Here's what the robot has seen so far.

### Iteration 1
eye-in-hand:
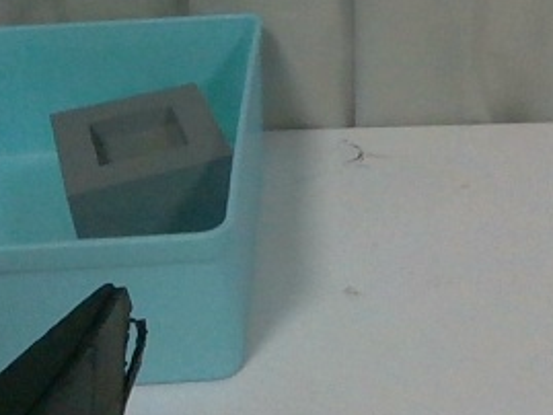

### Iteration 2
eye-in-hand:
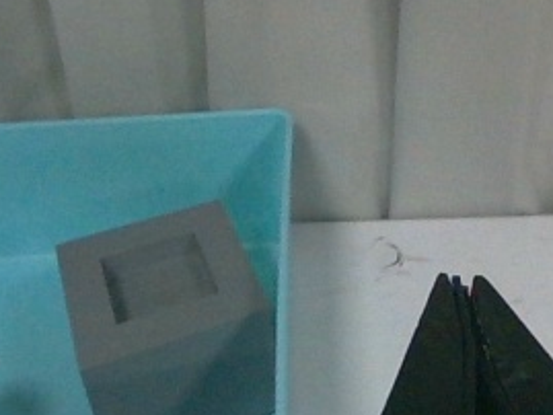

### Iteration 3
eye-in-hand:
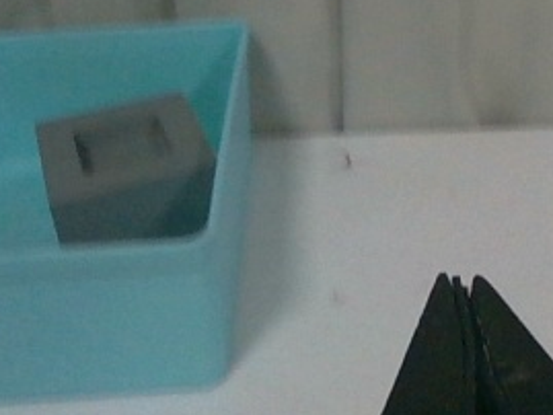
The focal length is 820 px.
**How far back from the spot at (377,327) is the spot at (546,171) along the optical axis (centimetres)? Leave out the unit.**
10.0

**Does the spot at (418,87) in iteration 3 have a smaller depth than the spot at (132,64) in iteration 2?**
No

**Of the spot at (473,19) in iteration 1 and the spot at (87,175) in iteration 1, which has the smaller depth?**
spot at (87,175) in iteration 1

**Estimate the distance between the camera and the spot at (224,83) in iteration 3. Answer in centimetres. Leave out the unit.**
57.7

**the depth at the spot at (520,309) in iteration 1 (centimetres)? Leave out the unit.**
46.3

